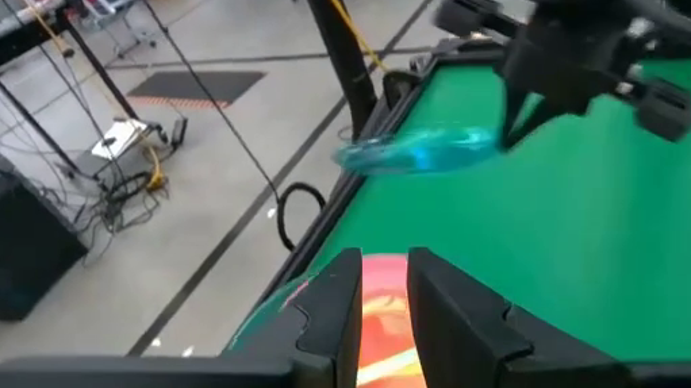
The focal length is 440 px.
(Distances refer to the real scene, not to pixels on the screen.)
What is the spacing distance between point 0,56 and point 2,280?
4.149 ft

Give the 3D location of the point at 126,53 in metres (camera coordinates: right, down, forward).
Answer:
(-2.572, -1.650, 5.111)

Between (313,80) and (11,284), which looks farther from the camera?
(313,80)

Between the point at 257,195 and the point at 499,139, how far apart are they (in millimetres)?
2066

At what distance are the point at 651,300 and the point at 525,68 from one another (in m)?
0.245

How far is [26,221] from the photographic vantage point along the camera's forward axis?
2.170 m

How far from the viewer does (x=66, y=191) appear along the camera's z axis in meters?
2.964

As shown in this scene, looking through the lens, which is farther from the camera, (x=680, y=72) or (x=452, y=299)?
(x=680, y=72)

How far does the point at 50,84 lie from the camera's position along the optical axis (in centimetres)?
431.9

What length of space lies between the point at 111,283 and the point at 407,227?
2093mm

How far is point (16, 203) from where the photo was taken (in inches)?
83.83

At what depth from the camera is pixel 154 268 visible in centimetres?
216.1

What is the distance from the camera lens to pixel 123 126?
313.6cm

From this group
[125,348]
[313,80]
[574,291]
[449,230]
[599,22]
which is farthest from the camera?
[313,80]

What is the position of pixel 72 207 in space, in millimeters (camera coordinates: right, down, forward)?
(-1733, 86, 2750)

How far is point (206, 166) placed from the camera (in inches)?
108.01

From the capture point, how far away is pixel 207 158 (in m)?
2.811

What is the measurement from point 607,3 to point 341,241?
38.1 cm

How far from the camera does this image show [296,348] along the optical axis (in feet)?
0.198

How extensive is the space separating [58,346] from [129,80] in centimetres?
332.3

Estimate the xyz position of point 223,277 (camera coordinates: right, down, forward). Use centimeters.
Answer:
(-54.6, 37.6, 195.6)

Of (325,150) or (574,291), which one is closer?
(574,291)

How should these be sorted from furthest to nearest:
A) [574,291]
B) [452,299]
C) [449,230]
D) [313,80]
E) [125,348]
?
[313,80]
[125,348]
[449,230]
[574,291]
[452,299]
